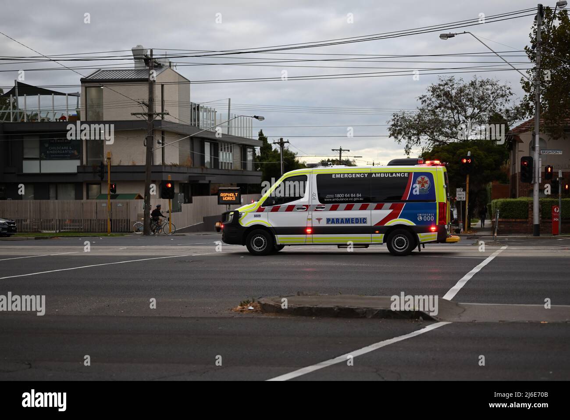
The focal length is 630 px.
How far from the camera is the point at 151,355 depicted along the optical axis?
7.25 meters

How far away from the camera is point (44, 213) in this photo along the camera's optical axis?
41469 millimetres

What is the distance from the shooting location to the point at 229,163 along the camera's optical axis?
206ft

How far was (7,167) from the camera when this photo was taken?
49562 millimetres

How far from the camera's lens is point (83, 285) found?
43.1 feet

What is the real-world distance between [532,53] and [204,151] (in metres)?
31.4

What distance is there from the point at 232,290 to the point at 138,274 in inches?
139

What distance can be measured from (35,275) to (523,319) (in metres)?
11.0

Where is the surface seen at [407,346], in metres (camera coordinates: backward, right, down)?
(-7.48, 1.45, 1.63)

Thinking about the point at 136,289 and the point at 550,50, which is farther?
the point at 550,50

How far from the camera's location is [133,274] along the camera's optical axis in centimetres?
1470

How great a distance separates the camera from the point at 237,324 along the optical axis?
29.3ft

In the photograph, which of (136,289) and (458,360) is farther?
(136,289)

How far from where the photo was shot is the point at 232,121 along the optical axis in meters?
61.9

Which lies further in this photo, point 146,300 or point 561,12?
point 561,12

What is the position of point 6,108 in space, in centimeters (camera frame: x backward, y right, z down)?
(-6381, -2832, -1029)

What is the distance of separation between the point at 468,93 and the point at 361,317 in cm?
5102

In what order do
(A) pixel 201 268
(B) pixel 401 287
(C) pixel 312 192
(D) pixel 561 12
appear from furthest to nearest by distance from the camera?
(D) pixel 561 12, (C) pixel 312 192, (A) pixel 201 268, (B) pixel 401 287

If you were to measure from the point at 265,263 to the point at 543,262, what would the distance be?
7317 millimetres

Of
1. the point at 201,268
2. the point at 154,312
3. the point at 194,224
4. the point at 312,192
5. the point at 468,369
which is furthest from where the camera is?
the point at 194,224

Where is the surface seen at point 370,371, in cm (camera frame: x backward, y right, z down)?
(-646, 88, 166)

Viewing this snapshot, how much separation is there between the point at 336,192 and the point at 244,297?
26.3 feet

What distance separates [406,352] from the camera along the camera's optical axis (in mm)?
7219
